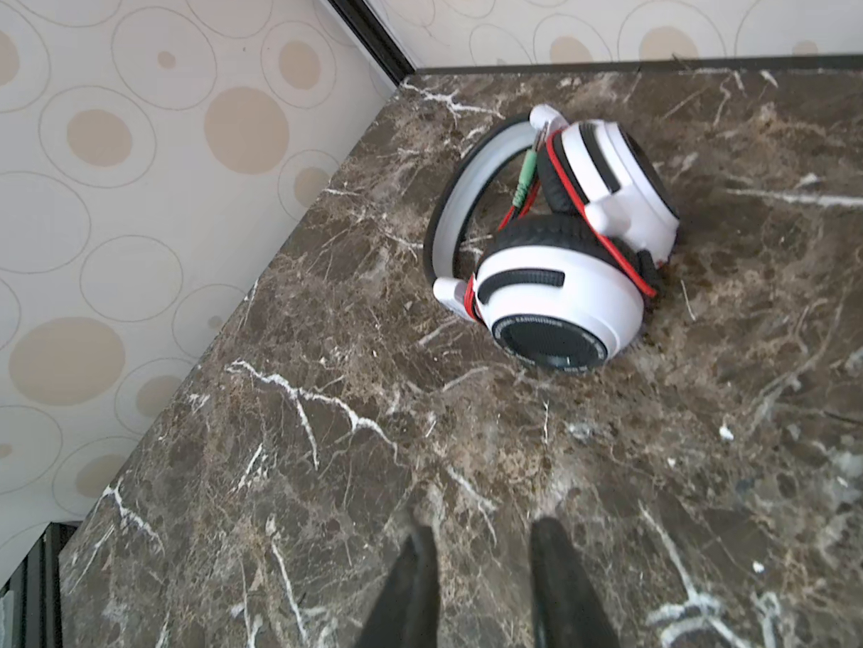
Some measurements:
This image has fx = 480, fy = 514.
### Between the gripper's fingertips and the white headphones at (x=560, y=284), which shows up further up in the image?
In the image, the white headphones at (x=560, y=284) appears further up.

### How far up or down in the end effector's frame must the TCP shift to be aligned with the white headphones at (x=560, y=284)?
It's 2.8 cm down in the gripper's frame.

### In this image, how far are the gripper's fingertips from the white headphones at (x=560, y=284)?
15.9 cm in a straight line.

